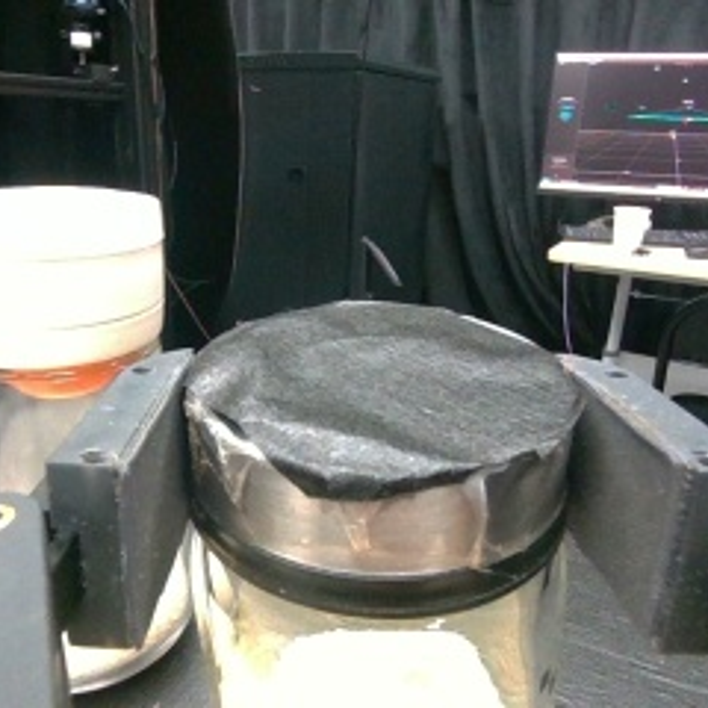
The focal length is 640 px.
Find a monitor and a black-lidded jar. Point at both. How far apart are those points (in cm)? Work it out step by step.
Monitor: at (674, 125), depth: about 160.6 cm
Black-lidded jar: at (387, 582), depth: about 6.5 cm
Gap in the image plane: about 108.1 cm
Depth gap = 160.6 - 6.5 = 154.1 cm
Distance = sqrt(gap in the image plane^2 + depth gap^2) = sqrt(108.1^2 + 154.1^2) = 188.2 cm
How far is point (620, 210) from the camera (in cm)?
145.5
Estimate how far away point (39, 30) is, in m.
1.281
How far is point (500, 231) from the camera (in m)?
2.108
